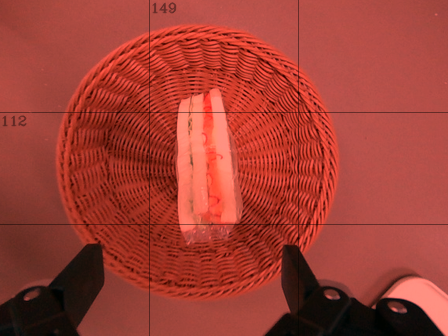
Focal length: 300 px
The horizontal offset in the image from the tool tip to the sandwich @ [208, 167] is 5 mm to the right.
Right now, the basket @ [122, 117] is 228 mm from the gripper tips.
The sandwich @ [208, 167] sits 263 mm from the camera.
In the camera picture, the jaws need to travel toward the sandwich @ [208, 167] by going up.
